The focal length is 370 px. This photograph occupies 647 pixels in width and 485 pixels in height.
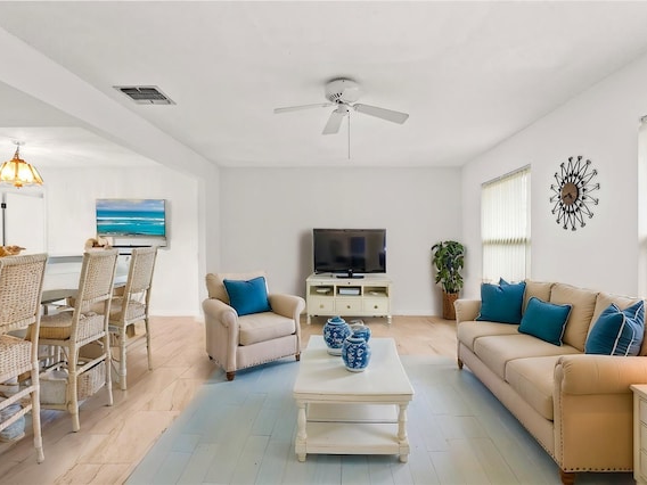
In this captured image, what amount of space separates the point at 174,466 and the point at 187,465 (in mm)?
65

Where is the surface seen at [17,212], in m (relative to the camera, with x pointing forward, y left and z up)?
(5.84, 4.64, 0.46)

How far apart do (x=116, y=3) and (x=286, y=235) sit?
422 centimetres

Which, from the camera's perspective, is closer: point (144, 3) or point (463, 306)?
point (144, 3)

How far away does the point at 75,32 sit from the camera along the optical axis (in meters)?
2.15

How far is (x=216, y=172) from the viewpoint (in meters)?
5.87

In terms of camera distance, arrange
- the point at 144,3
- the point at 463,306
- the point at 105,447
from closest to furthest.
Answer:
the point at 144,3 → the point at 105,447 → the point at 463,306

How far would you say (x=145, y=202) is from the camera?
5726mm

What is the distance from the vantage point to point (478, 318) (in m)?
3.41

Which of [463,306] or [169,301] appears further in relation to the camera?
[169,301]

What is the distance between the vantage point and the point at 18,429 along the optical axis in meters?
2.43

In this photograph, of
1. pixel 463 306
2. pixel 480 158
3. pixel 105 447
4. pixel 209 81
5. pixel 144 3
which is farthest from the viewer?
pixel 480 158

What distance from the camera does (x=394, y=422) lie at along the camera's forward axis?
88.6 inches

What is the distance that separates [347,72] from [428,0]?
0.84m

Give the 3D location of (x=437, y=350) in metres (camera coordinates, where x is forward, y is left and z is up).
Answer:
(4.11, -1.28, -1.20)

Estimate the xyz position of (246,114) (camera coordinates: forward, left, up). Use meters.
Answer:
(3.48, 0.71, 1.19)

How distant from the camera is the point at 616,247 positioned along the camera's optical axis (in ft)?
8.51

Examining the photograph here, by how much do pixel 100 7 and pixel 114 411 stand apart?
2.55 m

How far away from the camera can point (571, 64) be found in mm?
2441

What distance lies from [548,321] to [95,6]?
343 cm

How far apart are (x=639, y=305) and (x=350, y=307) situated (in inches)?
142

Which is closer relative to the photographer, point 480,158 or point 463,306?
point 463,306

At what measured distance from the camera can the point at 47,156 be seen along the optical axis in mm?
5105
